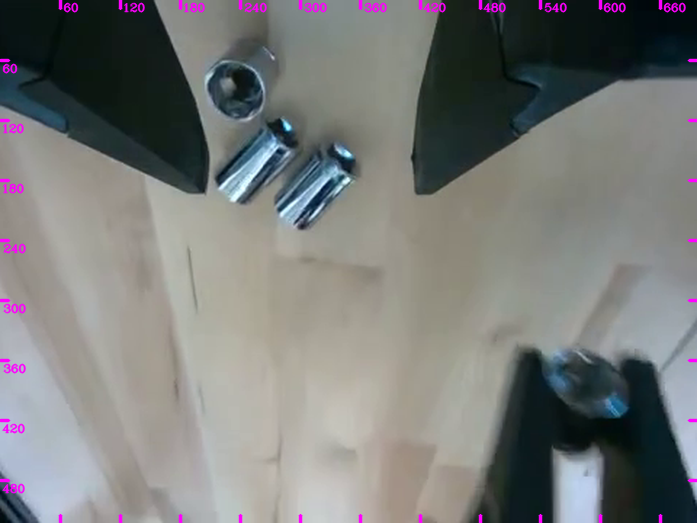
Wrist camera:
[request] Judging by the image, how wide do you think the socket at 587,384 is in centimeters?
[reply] 1.3 cm
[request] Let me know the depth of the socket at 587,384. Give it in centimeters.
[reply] 10.6 cm
